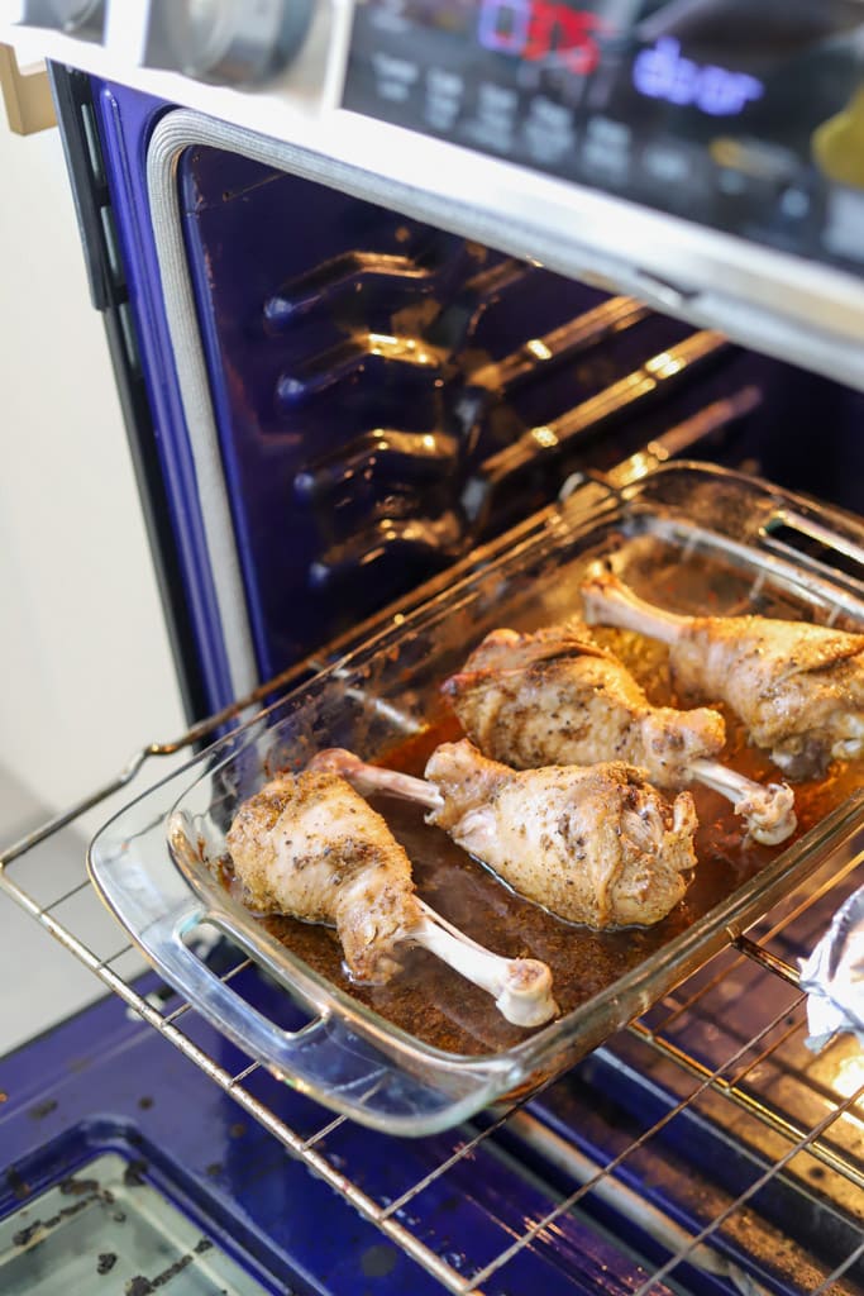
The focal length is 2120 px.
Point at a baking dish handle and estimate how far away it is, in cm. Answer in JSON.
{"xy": [311, 1043], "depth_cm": 99.2}
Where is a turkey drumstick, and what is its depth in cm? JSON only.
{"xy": [553, 828], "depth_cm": 106.6}
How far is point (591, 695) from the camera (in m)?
1.148
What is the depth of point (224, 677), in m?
1.277
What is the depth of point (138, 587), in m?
1.286
